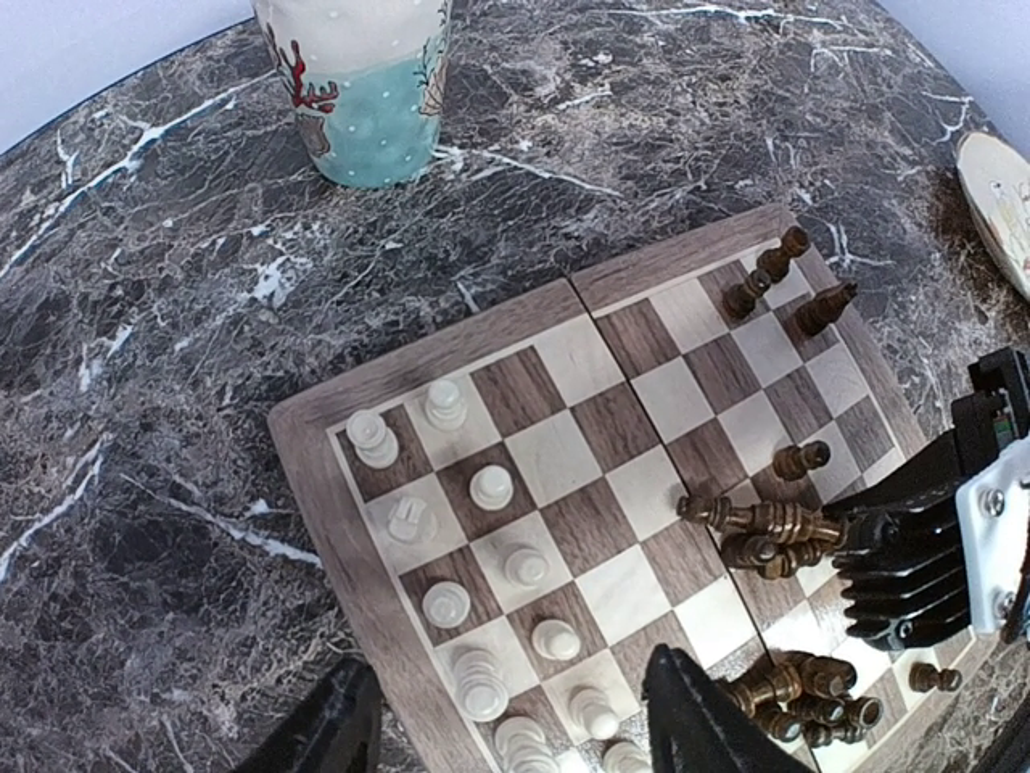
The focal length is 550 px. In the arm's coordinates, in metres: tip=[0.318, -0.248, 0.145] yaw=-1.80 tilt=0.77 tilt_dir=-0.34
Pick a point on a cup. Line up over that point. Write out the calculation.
Cup: at (359, 63)
Going straight down, the gripper lands at: (482, 630)
Error right in the image ≈ -0.053 m
Error up in the image ≈ 0.206 m
Image right, in the arm's axes = (cos(yaw), sin(yaw)) = (cos(-1.80), sin(-1.80)) = (-0.227, -0.974)
Image up, in the arm's axes = (-sin(yaw), cos(yaw)) = (0.974, -0.227)
Move = error right · image right + error up · image up = -0.053 · (-0.227, -0.974) + 0.206 · (0.974, -0.227) = (0.213, 0.005) m
New position = tip + move = (0.318, -0.248) + (0.213, 0.005) = (0.531, -0.243) m
Distance to move = √(0.213² + 0.005²) = 0.213 m
Already lined up (within 0.02 m)? 0.213 ≥ 0.02, so no
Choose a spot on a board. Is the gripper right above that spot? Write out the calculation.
Board: at (617, 393)
Going straight down, the gripper lands at: (482, 630)
Error right in the image ≈ 0.056 m
Error up in the image ≈ 0.093 m
Image right, in the arm's axes = (cos(yaw), sin(yaw)) = (cos(-1.80), sin(-1.80)) = (-0.227, -0.974)
Image up, in the arm's axes = (-sin(yaw), cos(yaw)) = (0.974, -0.227)
Move = error right · image right + error up · image up = 0.056 · (-0.227, -0.974) + 0.093 · (0.974, -0.227) = (0.078, -0.076) m
New position = tip + move = (0.318, -0.248) + (0.078, -0.076) = (0.396, -0.324) m
Distance to move = √(0.078² + (-0.076)²) = 0.109 m
Lined up (within 0.02 m)? 0.109 ≥ 0.02, so no
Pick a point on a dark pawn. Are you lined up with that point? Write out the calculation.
Dark pawn: at (824, 310)
Going straight down, the gripper lands at: (482, 630)
Error right in the image ≈ 0.158 m
Error up in the image ≈ 0.127 m
Image right, in the arm's axes = (cos(yaw), sin(yaw)) = (cos(-1.80), sin(-1.80)) = (-0.227, -0.974)
Image up, in the arm's axes = (-sin(yaw), cos(yaw)) = (0.974, -0.227)
Move = error right · image right + error up · image up = 0.158 · (-0.227, -0.974) + 0.127 · (0.974, -0.227) = (0.088, -0.183) m
New position = tip + move = (0.318, -0.248) + (0.088, -0.183) = (0.406, -0.431) m
Distance to move = √(0.088² + (-0.183)²) = 0.203 m
Lined up (within 0.02 m)? 0.203 ≥ 0.02, so no
